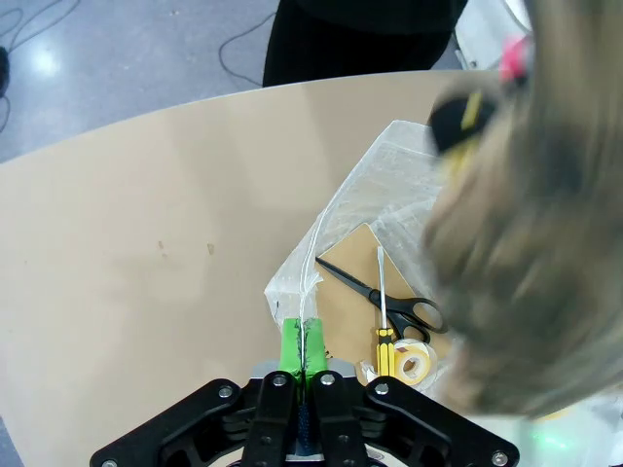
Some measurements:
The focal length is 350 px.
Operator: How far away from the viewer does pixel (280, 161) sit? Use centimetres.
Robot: Estimated at 43.5 cm.
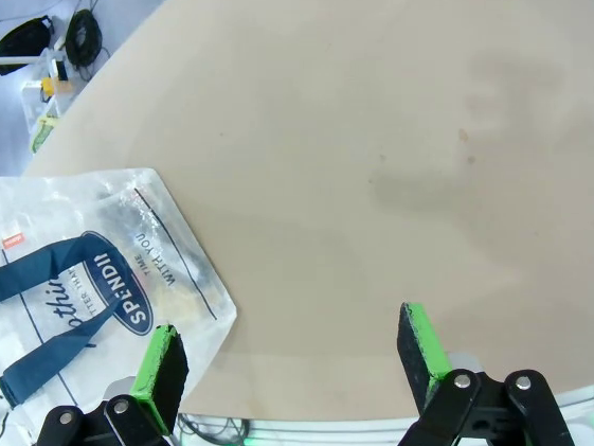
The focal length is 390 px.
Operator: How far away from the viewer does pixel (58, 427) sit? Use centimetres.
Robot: Estimated at 7.5 cm.
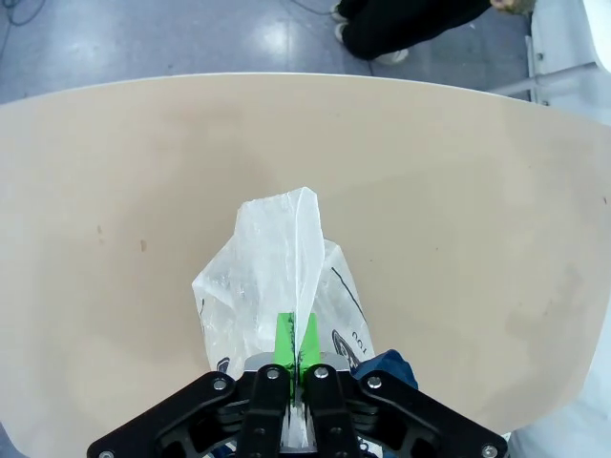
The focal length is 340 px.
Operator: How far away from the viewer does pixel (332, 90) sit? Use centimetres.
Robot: Estimated at 36.9 cm.
